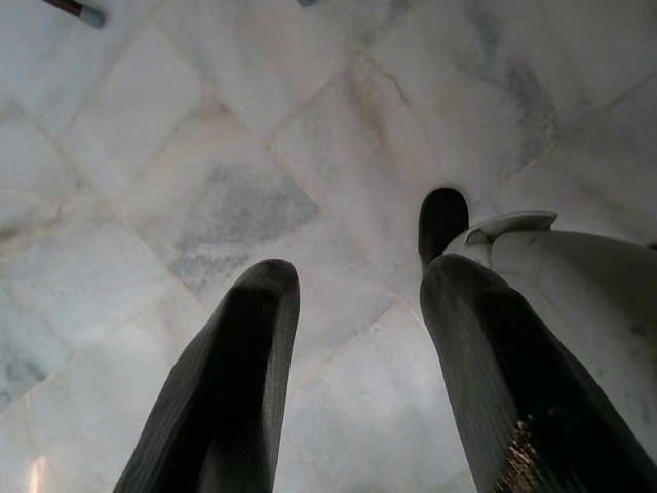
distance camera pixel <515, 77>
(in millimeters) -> About 605 mm
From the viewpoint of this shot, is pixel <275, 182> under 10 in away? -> No
